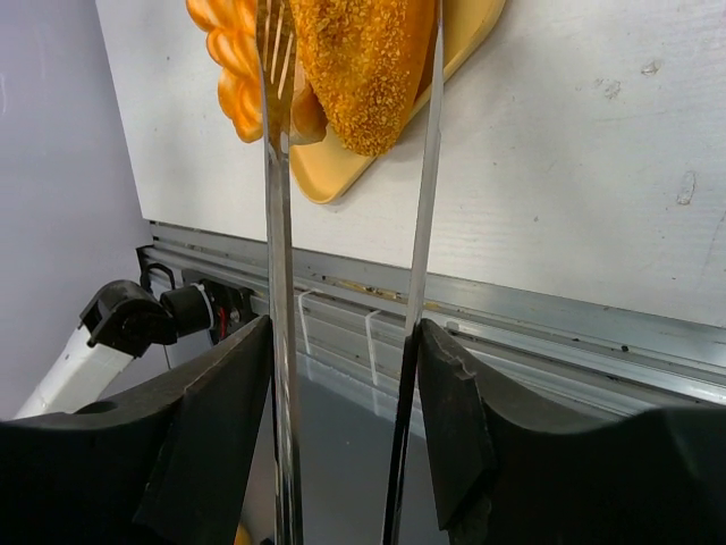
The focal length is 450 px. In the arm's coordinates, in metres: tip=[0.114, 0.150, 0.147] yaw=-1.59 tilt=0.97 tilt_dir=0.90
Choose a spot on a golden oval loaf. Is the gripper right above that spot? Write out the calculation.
Golden oval loaf: pixel (363, 68)
Spot straight below the gripper: (549, 251)
Offset right in the image ≈ -0.078 m
Offset up in the image ≈ 0.089 m
Image right, in the arm's axes = (cos(yaw), sin(yaw)) = (cos(-1.59), sin(-1.59)) = (-0.019, -1.000)
Image up, in the arm's axes = (-sin(yaw), cos(yaw)) = (1.000, -0.019)
Move = offset right · image right + offset up · image up = -0.078 · (-0.019, -1.000) + 0.089 · (1.000, -0.019) = (0.090, 0.076) m
Target = tip + move = (0.114, 0.150) + (0.090, 0.076) = (0.204, 0.226) m
Length of the move = √(0.090² + 0.076²) = 0.118 m
Lined up (within 0.02 m)? 0.118 ≥ 0.02, so no
